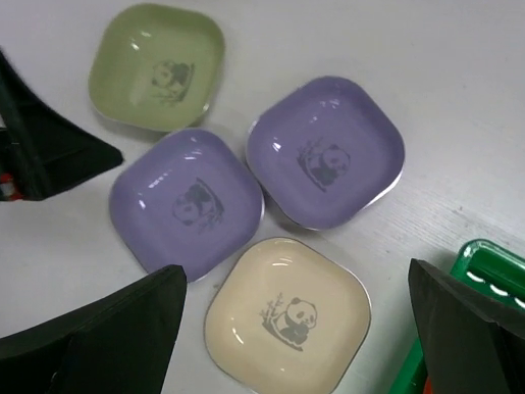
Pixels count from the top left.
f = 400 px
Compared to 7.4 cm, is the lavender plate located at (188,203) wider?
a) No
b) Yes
b
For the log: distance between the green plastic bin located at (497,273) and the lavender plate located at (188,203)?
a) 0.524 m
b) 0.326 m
b
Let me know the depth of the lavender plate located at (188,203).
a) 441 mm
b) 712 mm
a
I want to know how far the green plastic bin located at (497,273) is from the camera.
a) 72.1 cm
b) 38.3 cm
b
